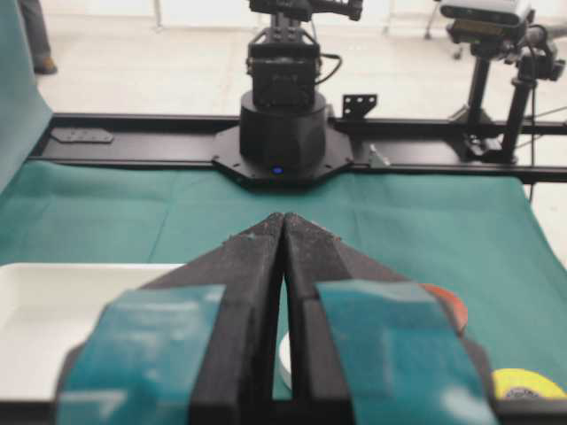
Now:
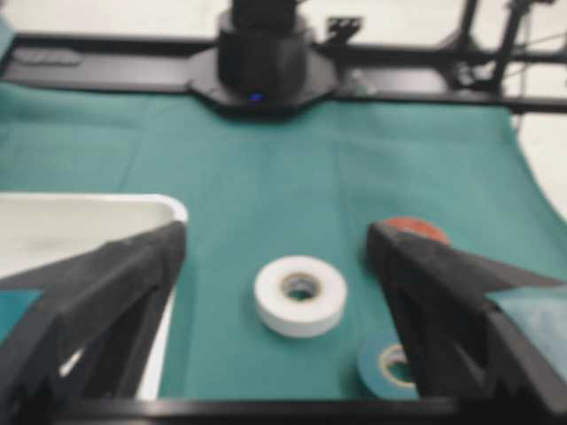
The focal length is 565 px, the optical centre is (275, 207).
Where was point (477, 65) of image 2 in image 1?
[488, 137]
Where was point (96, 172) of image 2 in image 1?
[127, 242]
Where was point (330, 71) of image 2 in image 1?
[347, 145]
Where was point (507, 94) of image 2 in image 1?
[518, 164]
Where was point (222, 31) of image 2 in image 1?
[244, 110]
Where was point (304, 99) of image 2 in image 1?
[323, 172]
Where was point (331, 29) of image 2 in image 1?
[348, 106]
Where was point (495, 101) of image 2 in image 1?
[507, 170]
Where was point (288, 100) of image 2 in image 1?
[308, 173]
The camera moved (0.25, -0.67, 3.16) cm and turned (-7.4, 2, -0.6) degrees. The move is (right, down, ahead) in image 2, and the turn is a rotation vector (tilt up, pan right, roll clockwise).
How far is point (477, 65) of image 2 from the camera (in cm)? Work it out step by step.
Match in image 1: (488, 137)
Lens distortion: small
Without the rotation = (488, 137) rotated by (7.4, -2, 0.6) degrees = (472, 65)
Shift in x = 472 - 477 = -5 px, too small to triangulate
Estimated depth ≈ 94.5 cm
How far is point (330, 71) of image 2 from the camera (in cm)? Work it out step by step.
Match in image 1: (347, 145)
Lens distortion: small
Without the rotation = (347, 145) rotated by (7.4, -2, 0.6) degrees = (329, 71)
Shift in x = 329 - 330 = -1 px, too small to triangulate
Estimated depth ≈ 82.4 cm
